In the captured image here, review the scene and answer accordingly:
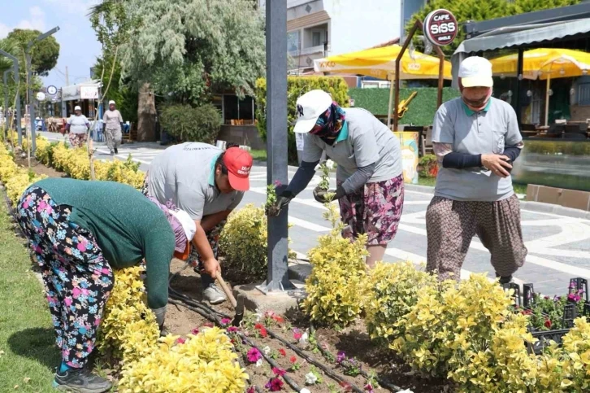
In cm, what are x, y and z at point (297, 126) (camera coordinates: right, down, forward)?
(1, -44, 401)

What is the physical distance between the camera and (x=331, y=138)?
4195 mm

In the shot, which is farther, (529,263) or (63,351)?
(529,263)

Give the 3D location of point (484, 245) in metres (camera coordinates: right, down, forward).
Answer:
(1.28, 0.33, 4.27)

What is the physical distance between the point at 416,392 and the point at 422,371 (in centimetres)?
16

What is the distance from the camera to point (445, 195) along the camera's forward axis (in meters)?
4.02

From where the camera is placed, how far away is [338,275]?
12.9 ft

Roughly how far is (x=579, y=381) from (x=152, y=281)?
1979mm

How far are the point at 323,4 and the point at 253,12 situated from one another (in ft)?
25.9

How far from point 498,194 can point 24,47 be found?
1722cm

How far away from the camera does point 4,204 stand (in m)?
10.6

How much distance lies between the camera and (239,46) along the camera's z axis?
24859 mm

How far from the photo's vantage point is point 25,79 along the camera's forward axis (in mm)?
19391

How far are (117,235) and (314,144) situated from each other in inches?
67.1

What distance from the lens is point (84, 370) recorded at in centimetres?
343

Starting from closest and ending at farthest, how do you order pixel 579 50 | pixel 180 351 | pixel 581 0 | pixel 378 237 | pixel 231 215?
pixel 180 351
pixel 378 237
pixel 231 215
pixel 579 50
pixel 581 0

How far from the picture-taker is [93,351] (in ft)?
12.5

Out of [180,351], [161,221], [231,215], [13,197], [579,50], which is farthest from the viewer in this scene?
[579,50]

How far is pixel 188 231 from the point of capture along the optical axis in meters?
3.44

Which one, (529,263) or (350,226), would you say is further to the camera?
(529,263)

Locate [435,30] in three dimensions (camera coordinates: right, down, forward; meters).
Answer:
(2.59, -3.07, 11.69)

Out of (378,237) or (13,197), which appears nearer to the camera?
(378,237)

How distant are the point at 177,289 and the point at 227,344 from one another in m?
2.77
